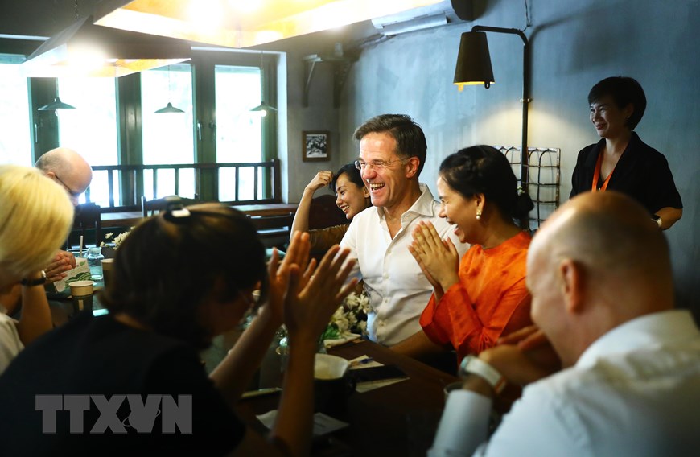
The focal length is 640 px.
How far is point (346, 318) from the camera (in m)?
2.084
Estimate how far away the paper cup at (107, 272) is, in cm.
292.2
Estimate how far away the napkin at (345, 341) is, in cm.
207.2
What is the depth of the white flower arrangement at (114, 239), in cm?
326.2
